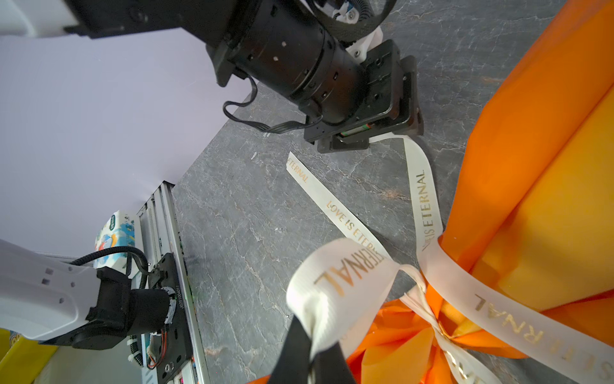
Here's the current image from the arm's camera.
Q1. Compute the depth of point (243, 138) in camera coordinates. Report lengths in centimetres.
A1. ~46.3 centimetres

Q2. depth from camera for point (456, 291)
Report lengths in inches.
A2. ~5.7 inches

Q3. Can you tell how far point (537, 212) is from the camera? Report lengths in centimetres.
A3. ~13.3 centimetres

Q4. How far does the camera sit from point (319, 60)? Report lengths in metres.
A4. ~0.148 metres

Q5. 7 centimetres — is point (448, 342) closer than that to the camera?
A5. no

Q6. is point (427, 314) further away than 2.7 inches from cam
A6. yes

